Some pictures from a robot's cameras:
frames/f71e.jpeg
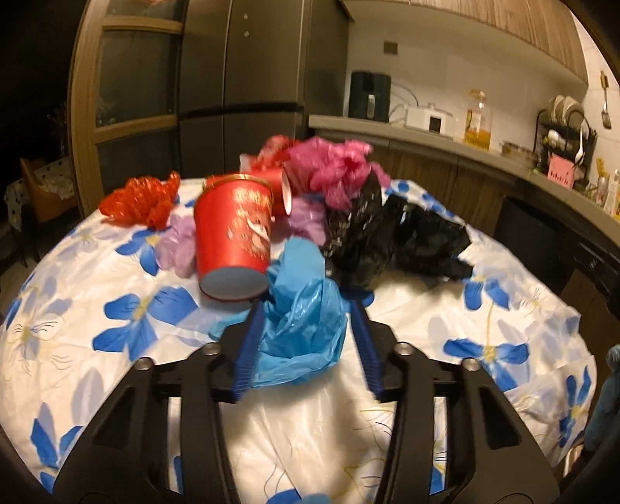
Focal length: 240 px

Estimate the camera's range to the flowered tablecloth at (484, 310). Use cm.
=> 18.9
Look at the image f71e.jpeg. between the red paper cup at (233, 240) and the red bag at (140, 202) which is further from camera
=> red bag
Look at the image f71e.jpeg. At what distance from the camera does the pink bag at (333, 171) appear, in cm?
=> 23.8
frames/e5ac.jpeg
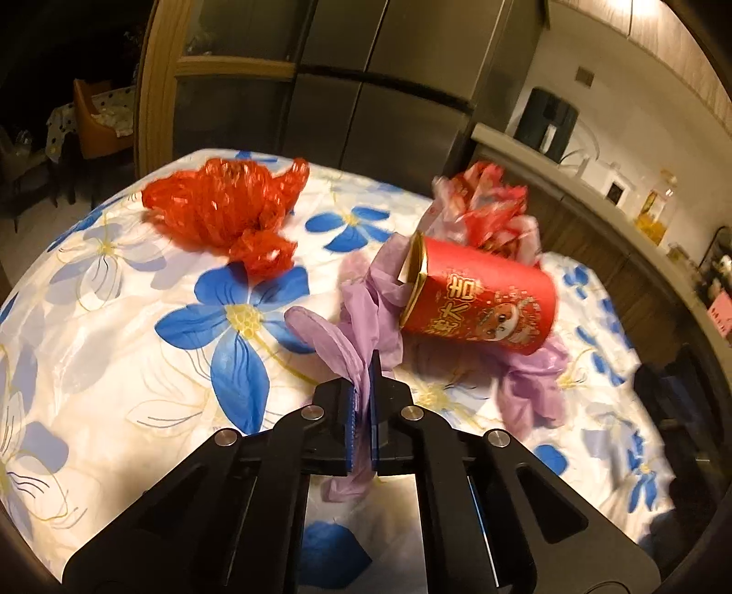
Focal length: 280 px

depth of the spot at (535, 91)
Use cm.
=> 75.5
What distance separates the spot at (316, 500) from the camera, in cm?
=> 8.6
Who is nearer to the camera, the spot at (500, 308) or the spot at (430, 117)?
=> spot at (500, 308)
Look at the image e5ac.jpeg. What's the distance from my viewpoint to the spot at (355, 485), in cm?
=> 9.3
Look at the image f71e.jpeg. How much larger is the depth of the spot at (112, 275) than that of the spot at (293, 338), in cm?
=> 6.2
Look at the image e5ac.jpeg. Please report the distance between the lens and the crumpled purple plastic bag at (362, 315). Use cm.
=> 12.1
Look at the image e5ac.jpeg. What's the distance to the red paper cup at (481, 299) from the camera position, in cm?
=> 11.8
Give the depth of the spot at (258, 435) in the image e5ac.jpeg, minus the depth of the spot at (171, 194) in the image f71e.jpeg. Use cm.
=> -23.3
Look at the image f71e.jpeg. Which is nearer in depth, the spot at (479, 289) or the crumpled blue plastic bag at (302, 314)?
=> crumpled blue plastic bag at (302, 314)
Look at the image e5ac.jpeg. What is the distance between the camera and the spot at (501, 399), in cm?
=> 15.3
